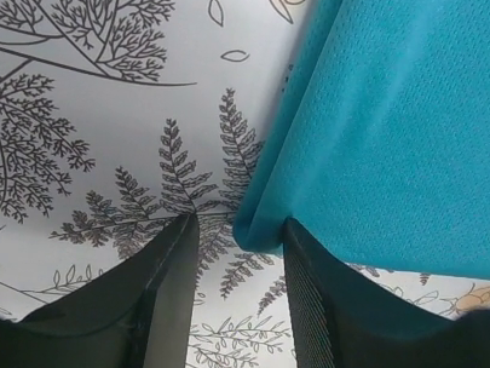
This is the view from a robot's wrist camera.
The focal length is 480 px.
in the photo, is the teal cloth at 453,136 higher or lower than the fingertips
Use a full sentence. In the photo, the teal cloth at 453,136 appears higher than the fingertips.
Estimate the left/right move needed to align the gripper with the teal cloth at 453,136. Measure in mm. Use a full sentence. To be in line with the teal cloth at 453,136, the fingertips should slide 65 millimetres to the right.
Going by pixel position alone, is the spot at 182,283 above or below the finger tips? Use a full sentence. In the image, the spot at 182,283 is below the finger tips.
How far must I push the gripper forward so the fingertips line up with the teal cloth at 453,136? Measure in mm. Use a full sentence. The forward offset of the teal cloth at 453,136 from the gripper's fingertips along the tool axis is 17 millimetres.
